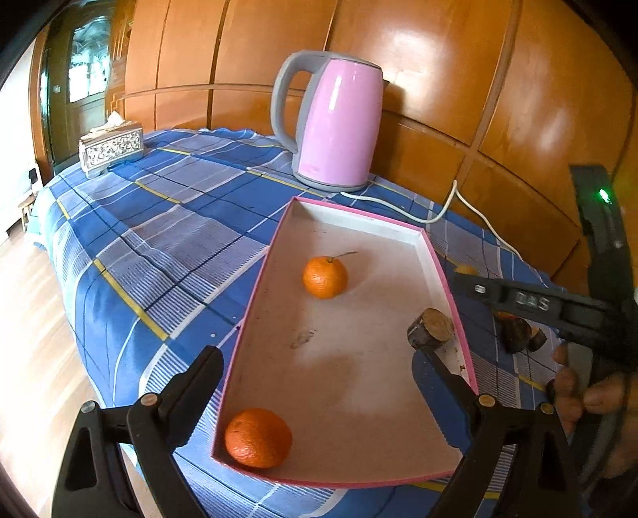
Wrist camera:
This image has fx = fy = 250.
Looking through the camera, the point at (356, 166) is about 38.0 cm away.
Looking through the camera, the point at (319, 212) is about 31.3 cm away.
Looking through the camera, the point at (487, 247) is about 40.6 cm away.
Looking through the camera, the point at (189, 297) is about 19.9 cm away.
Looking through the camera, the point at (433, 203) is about 47.9 cm away.
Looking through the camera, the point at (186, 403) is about 6.9 cm away.
